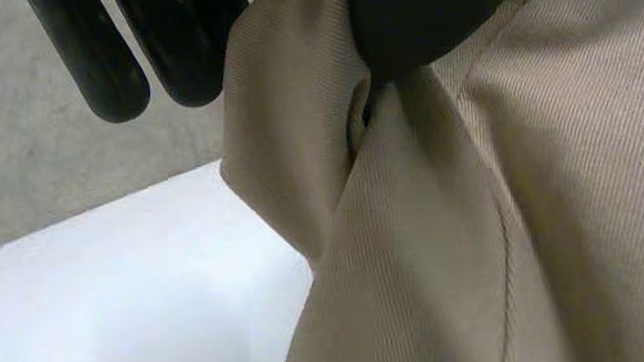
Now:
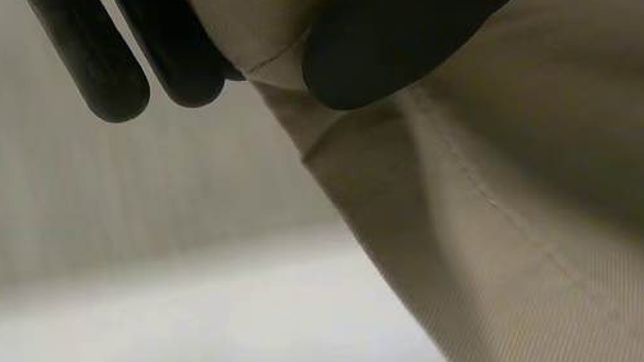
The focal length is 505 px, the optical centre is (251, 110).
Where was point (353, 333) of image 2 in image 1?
[168, 270]
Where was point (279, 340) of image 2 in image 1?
[107, 290]
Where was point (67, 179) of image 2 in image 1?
out of view
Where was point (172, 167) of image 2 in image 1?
out of view
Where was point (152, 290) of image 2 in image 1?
out of view
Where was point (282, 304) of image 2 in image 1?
[113, 257]
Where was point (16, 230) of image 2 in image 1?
out of view
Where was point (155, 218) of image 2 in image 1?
out of view
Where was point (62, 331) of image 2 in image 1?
out of view
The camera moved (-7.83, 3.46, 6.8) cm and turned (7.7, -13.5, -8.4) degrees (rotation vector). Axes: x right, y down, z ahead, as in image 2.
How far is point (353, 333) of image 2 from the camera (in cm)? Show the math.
In image 1: (168, 270)
Lens distortion: small
Corrected for the turn = (168, 270) rotated by (-7.7, 13.5, 8.4) degrees = (258, 339)
Parallax in x = 258 - 353 = -95 px
Pixels from centre = 258 - 251 = 7 px
Depth = (focal length × move right - pixels from centre × move ahead) / parallax = (505 × (-7.83) - 7 × 6.8) / (-95) = (-3954.15 - 47.6) / (-95) = -4001.75 / (-95) = 42.1 cm
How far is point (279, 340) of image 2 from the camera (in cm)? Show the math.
In image 1: (107, 290)
Lens distortion: small
Corrected for the turn = (107, 290) rotated by (-7.7, 13.5, 8.4) degrees = (195, 345)
Parallax in x = 195 - 279 = -84 px
Pixels from centre = 195 - 251 = -56 px
Depth = (focal length × move right - pixels from centre × move ahead) / parallax = (505 × (-7.83) - (-56) × 6.8) / (-84) = (-3954.15 - (-380.8)) / (-84) = -3573.35 / (-84) = 42.5 cm
